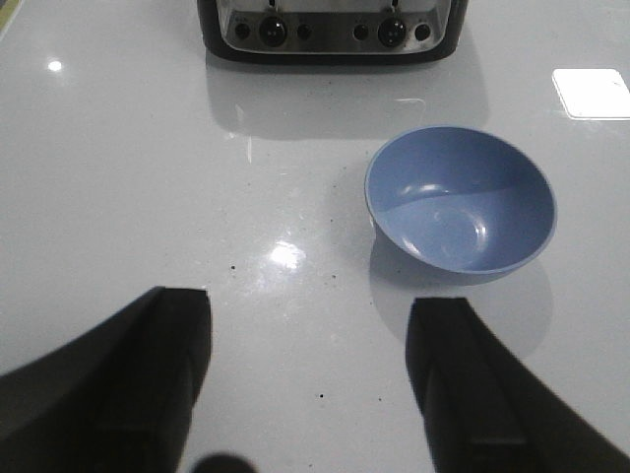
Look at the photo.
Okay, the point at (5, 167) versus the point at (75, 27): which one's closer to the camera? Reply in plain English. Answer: That would be the point at (5, 167).
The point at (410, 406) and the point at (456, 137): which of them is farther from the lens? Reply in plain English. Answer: The point at (456, 137), I'd say.
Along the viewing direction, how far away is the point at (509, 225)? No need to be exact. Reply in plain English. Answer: 0.37 m from the camera.
